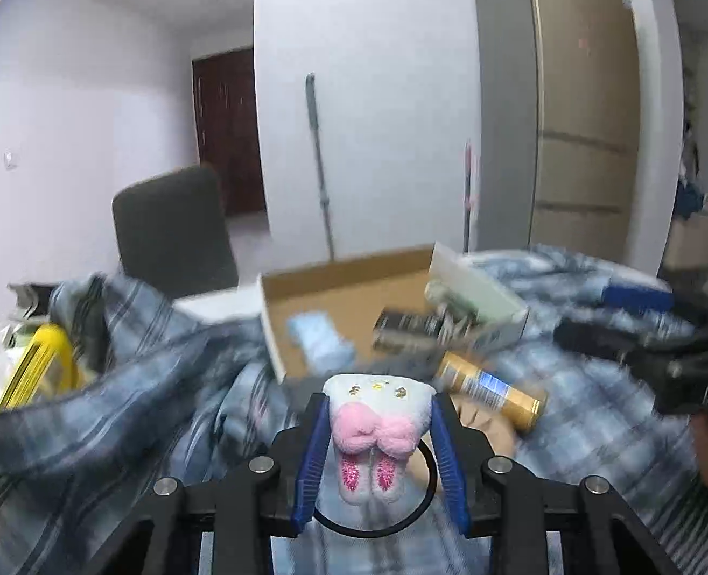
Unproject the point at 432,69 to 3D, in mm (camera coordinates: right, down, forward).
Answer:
(310, -942, 1165)

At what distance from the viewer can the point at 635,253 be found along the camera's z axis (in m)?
1.144

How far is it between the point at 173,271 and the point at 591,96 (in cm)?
150.3

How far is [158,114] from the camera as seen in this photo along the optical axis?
2.417 metres

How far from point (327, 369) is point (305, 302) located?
14.6cm

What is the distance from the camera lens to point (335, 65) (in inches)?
44.69

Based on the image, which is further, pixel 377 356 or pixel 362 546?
pixel 377 356

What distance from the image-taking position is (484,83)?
3.773 ft

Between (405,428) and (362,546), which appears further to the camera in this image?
(362,546)

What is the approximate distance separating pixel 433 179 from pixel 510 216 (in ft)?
1.293

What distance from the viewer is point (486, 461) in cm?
7.0

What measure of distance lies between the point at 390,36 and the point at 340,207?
804 millimetres

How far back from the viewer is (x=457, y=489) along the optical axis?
67mm

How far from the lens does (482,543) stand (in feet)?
0.460

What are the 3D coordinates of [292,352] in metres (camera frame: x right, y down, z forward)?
(-0.061, 0.062, 0.317)

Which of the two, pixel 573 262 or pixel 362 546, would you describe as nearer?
pixel 362 546

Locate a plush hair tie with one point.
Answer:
[372,432]

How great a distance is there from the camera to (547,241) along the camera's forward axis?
102.6 centimetres
